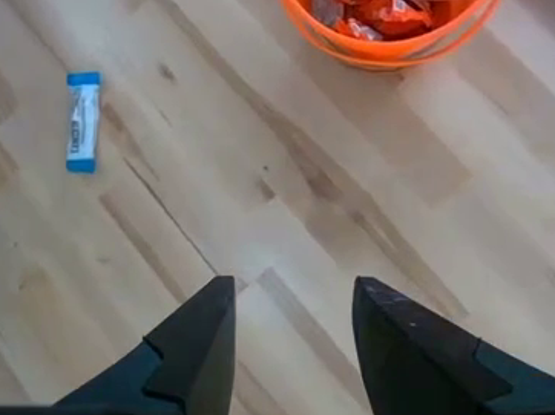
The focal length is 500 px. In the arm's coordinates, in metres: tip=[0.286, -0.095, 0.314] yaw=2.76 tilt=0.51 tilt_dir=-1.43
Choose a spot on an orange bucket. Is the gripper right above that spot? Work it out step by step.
Orange bucket: pixel (376, 55)
Spot straight below the gripper: (374, 274)
Error right in the image ≈ 0.008 m
Error up in the image ≈ 0.146 m
Image right, in the arm's axes = (cos(yaw), sin(yaw)) = (cos(2.76), sin(2.76)) = (-0.928, 0.372)
Image up, in the arm's axes = (-sin(yaw), cos(yaw)) = (-0.372, -0.928)
Move = error right * image right + error up * image up = 0.008 * (-0.928, 0.372) + 0.146 * (-0.372, -0.928) = (-0.062, -0.133) m
Goal = tip + move = (0.286, -0.095) + (-0.062, -0.133) = (0.224, -0.228) m
Length of the move = sqrt((-0.062)^2 + (-0.133)^2) = 0.147 m
Lined up (within 0.02 m)? 0.147 >= 0.02, so no
